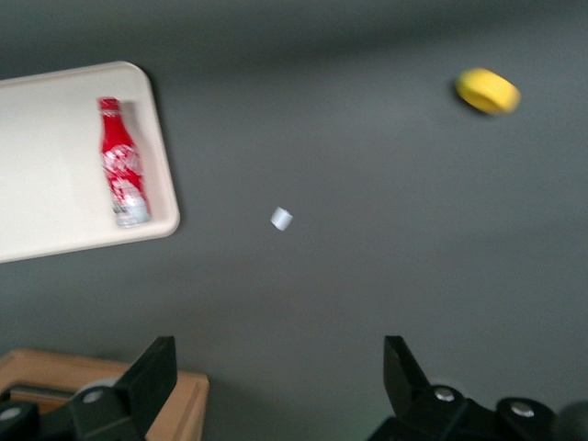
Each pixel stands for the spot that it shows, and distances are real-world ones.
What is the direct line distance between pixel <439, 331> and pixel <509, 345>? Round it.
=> 0.14 m
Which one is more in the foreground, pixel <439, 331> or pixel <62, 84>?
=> Pixel <62, 84>
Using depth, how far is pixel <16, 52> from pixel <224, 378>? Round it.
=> 0.62 m
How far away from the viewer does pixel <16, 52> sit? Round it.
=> 0.53 m
